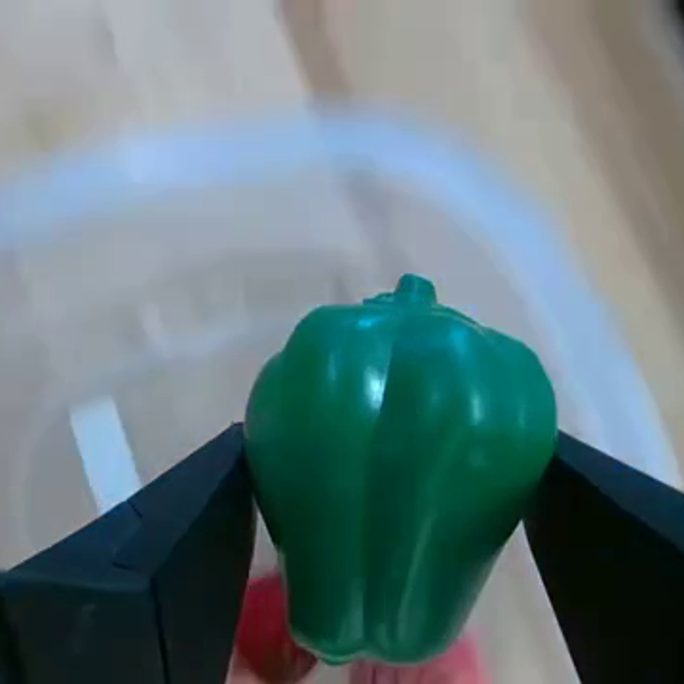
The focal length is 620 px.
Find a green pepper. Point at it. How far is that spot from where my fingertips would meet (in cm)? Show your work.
Where the fingertips would meet: at (400, 453), depth: about 10.9 cm
Green pepper: at (403, 409), depth: about 7.9 cm
Forward = object depth - fingertip depth = 7.9 - 10.9 = -3.0 cm
Right of the fingertips: about -0.2 cm
Down from the fingertips: about -1.1 cm
Distance = sqrt(forward^2 + right^2 + down^2) = sqrt((-3.0)^2 + (-0.2)^2 + (-1.1)^2) = 3.2 cm
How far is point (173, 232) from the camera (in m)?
0.159
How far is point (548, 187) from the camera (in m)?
0.156
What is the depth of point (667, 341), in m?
0.152
